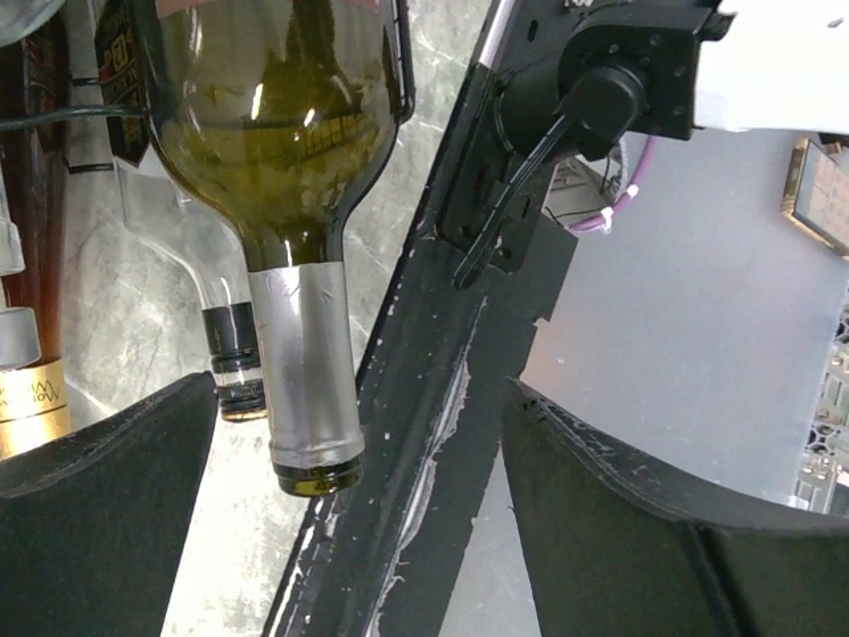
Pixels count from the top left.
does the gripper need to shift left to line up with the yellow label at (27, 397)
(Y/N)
Y.
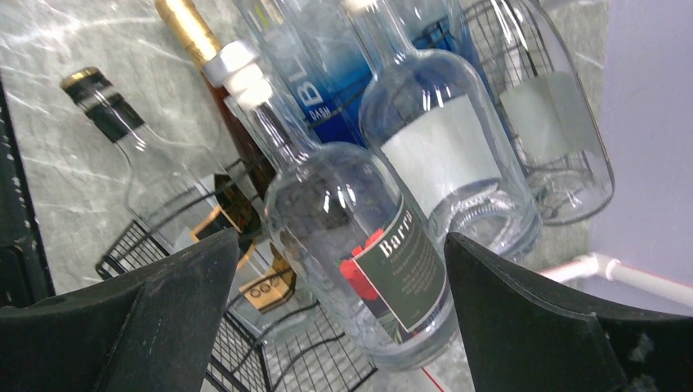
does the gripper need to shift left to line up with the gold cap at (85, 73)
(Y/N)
Y.
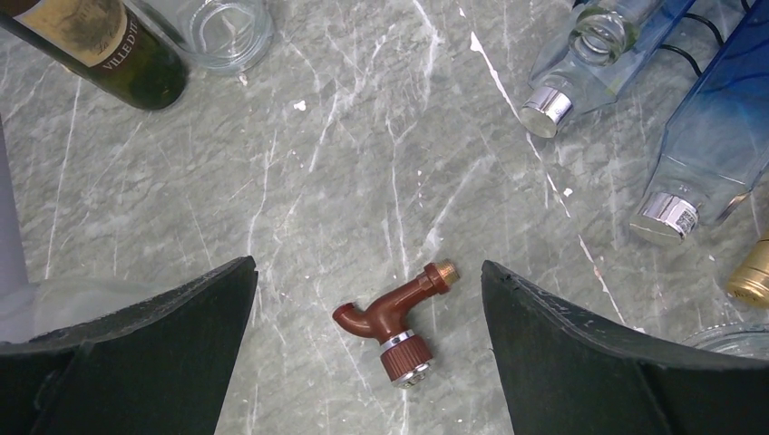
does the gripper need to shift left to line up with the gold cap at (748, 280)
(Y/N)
N.
